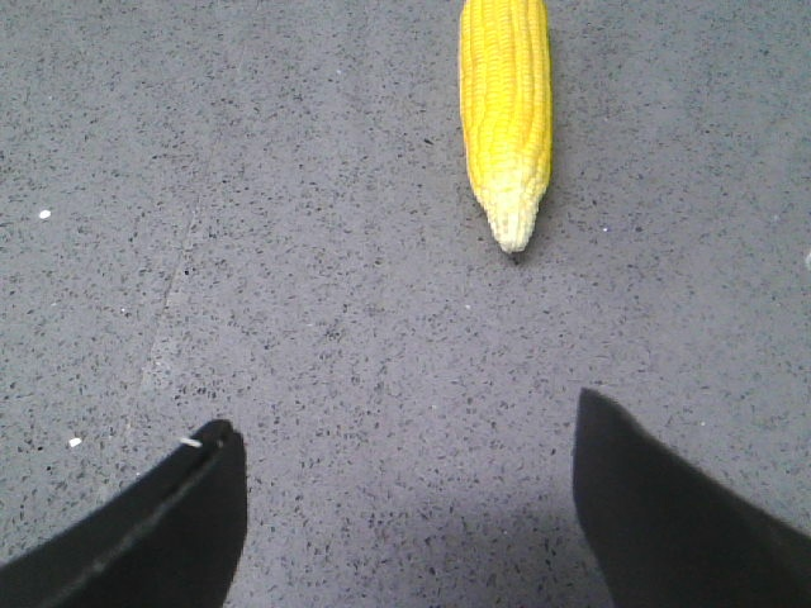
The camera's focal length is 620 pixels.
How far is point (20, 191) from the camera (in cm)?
34.3
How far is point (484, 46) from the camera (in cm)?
34.1
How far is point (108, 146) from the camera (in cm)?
36.1
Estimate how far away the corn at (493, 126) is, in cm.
31.7
